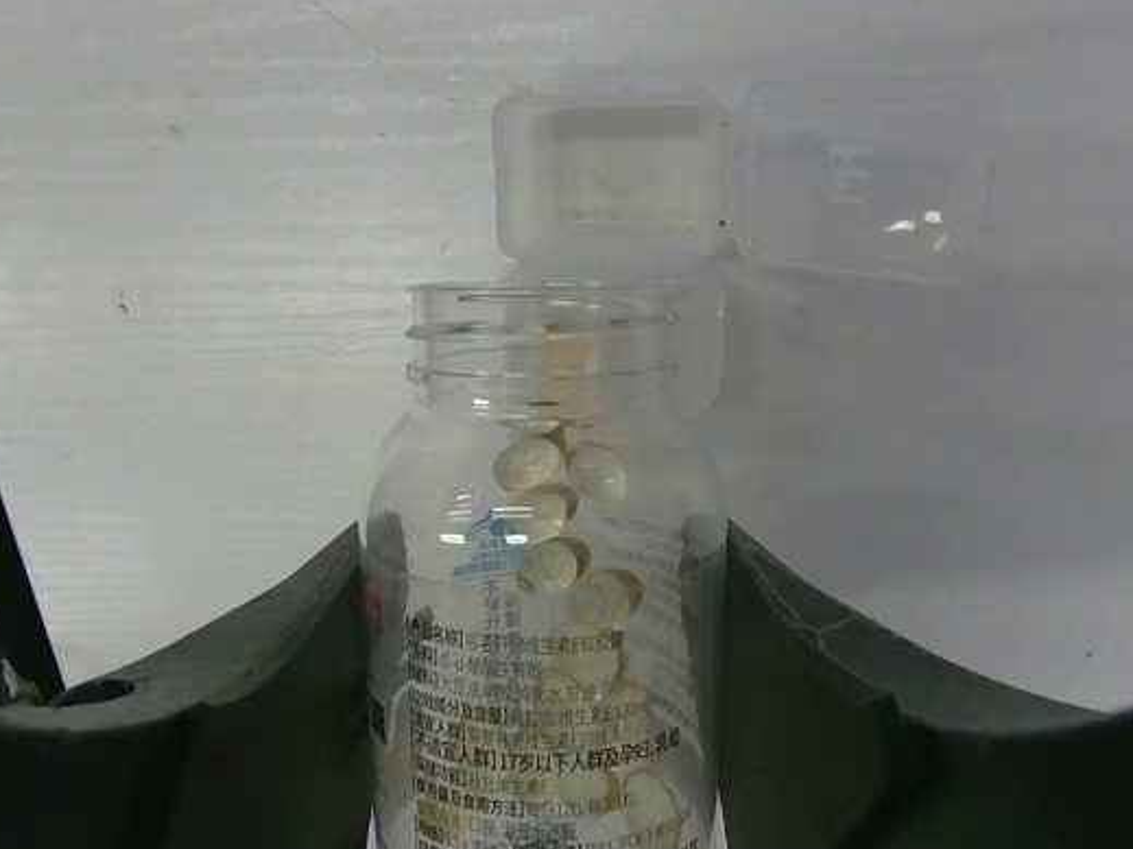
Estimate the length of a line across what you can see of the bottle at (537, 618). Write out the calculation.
Physical span ≈ 4.6 cm
Edges: (370, 618), (719, 618)
Span in pixels = 719 − 370 = 349 px
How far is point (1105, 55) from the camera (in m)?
0.146
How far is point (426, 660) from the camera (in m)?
0.102
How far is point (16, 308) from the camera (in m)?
0.184
